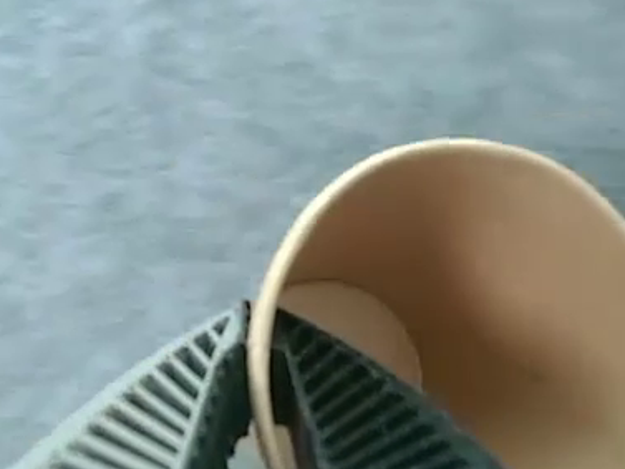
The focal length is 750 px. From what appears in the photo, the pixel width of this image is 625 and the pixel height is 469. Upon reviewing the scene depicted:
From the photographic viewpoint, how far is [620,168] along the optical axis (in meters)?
0.233

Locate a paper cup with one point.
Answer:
[514,299]

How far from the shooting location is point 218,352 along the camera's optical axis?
11.1 centimetres

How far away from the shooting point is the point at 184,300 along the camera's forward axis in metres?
0.243

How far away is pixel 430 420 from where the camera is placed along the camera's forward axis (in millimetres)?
97

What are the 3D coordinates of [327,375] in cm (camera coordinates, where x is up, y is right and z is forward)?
(-2.0, 0.2, 10.7)

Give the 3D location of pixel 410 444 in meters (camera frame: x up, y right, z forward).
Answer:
(-0.025, 0.012, 0.094)

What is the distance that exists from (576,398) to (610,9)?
0.142 m

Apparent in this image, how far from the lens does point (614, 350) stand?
0.147m

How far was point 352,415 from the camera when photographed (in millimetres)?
98

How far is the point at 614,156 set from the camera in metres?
0.233

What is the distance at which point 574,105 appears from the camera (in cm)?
23.7

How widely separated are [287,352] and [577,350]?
2.82 inches
